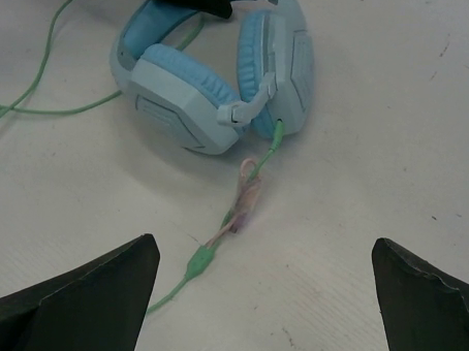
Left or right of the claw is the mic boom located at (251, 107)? Left.
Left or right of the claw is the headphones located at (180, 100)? Left.
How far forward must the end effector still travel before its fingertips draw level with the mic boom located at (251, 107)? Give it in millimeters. About 161 millimeters.
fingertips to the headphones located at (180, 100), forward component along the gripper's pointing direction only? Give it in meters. About 0.166 meters.
